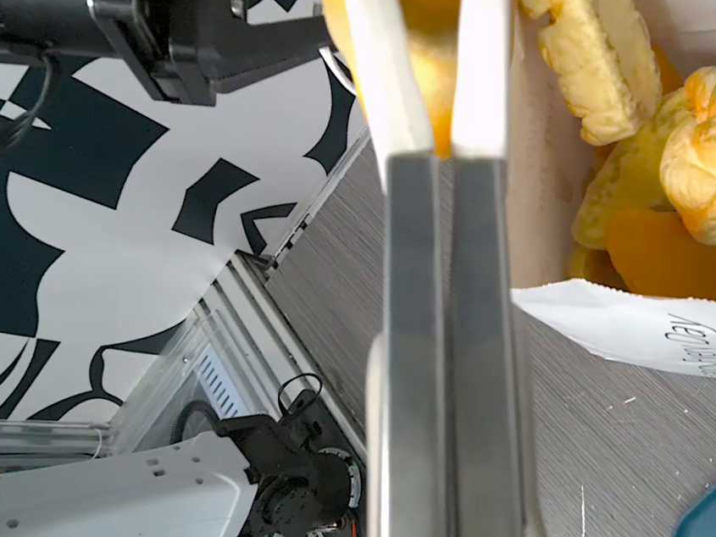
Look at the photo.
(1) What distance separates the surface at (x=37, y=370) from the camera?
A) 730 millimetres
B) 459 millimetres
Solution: A)
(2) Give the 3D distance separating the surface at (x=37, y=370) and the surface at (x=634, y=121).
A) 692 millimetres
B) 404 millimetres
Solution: A)
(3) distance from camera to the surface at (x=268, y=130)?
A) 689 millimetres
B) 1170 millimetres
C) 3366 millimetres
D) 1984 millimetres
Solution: A)
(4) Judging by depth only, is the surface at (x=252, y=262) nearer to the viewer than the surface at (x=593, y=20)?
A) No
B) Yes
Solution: A)
